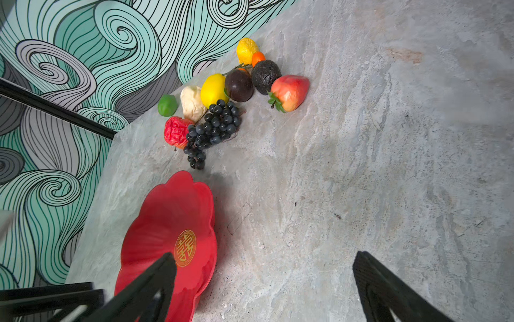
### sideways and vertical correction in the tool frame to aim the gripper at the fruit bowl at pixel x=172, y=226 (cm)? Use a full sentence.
In the gripper's own frame, pointing the fingers straight at the fruit bowl at pixel x=172, y=226 calls for a shift of 18.5 centimetres to the left and 19.0 centimetres down.

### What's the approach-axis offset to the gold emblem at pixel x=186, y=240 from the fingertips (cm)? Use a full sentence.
The along-axis distance from the fingertips to the gold emblem at pixel x=186, y=240 works out to 18.1 centimetres.

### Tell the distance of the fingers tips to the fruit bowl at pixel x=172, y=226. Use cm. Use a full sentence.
Right now, the fruit bowl at pixel x=172, y=226 is 33.6 centimetres from the gripper tips.

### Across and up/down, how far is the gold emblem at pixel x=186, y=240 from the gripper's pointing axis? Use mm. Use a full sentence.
The sideways and vertical offset from the gripper's axis to the gold emblem at pixel x=186, y=240 is 147 millimetres to the left and 197 millimetres down.

